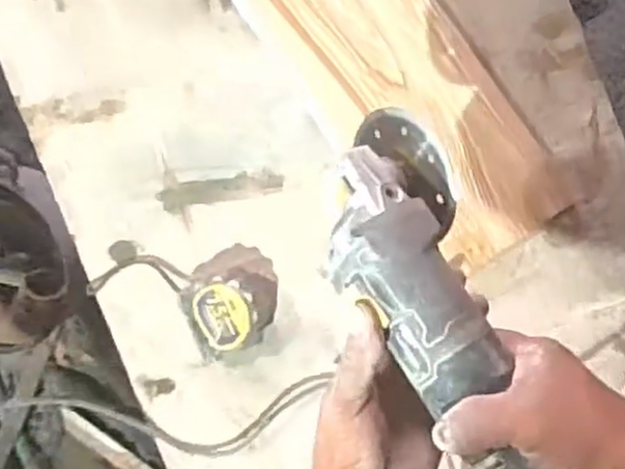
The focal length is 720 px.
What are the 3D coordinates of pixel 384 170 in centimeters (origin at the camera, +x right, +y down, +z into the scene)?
(4.9, -4.4, 48.6)

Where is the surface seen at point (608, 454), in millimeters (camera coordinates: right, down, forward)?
(163, 120, 393)

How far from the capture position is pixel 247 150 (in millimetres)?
782

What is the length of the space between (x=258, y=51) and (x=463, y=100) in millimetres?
223

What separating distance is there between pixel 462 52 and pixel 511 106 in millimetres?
75

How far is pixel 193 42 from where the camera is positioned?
769 mm

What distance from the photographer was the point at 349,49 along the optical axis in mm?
731

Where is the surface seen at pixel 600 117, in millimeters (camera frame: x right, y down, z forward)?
(292, -117, 690)

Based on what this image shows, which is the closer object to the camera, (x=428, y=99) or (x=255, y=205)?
(x=428, y=99)

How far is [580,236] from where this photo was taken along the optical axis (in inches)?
28.46

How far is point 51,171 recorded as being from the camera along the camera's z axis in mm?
839

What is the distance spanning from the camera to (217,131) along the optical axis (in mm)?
787

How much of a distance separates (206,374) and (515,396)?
50.1cm

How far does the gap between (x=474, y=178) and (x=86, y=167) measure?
42.1 centimetres

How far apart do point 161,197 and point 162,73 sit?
0.439 feet

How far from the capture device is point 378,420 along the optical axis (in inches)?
18.56

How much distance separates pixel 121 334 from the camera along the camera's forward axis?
849mm

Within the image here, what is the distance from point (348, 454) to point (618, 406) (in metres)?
0.16

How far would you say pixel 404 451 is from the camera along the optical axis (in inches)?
18.38
